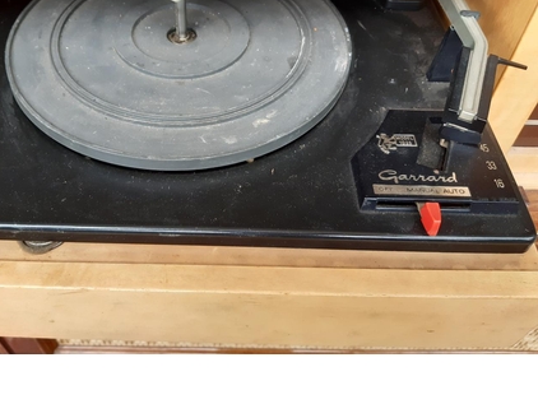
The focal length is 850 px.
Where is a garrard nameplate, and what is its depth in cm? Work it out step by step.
Pixel: (423, 190)
Edge pixels: (372, 187), (469, 191)
Span in the image = √((469 − 372)² + (191 − 187)²) = 97 px
Actual span ≈ 6.0 cm
Distance = focal length × actual span ÷ span in the image = 850 × 6.0 ÷ 97 = 52.6 cm
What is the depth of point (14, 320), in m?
0.550
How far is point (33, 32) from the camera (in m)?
0.630
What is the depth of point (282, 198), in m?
0.540
